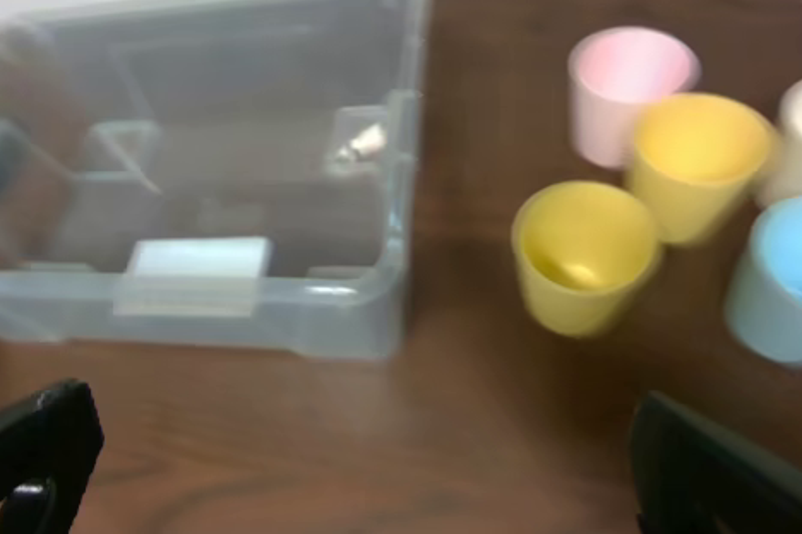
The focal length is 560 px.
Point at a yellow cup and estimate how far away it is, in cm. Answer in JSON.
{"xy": [586, 249], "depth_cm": 35.9}
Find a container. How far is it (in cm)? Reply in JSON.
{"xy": [141, 189], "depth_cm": 52.0}
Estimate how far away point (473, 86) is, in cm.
51.1
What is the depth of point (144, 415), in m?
0.396
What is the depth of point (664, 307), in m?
0.366
